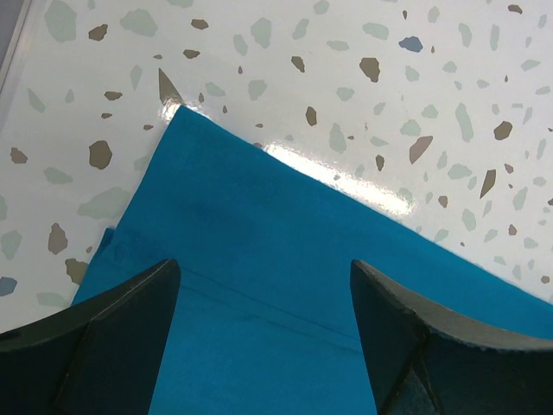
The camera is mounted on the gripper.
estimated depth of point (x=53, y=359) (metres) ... 0.065
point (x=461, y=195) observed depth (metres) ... 0.283
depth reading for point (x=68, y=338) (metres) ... 0.070
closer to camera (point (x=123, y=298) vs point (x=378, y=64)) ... point (x=123, y=298)
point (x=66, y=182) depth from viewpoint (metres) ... 0.220
